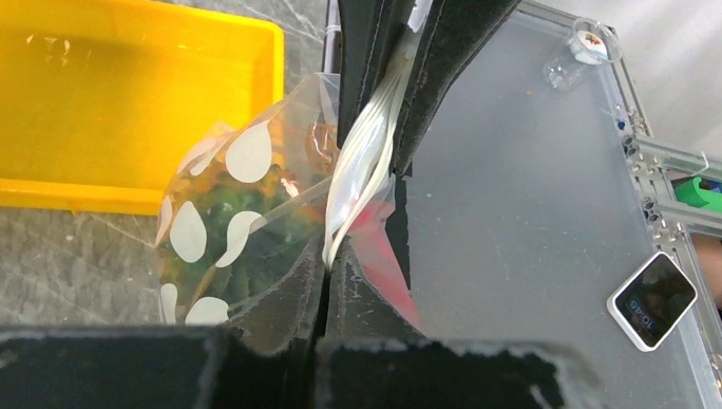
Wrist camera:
### Which is more close to camera, the whitish zipper at (360,165) or the yellow tray at (65,75)?
The whitish zipper

### Tell me which of the spot at pixel (677,20) and the spot at pixel (362,96) is more distant from the lens.
The spot at pixel (677,20)

### Could you figure out which of the spot at pixel (280,251) and the spot at pixel (415,165) is farther away?
The spot at pixel (415,165)

### I need to know which of the spot at pixel (691,382) and the spot at pixel (23,133) is farther from the camera.
The spot at pixel (691,382)

### the depth at the spot at pixel (647,166)?
About 73.7 centimetres

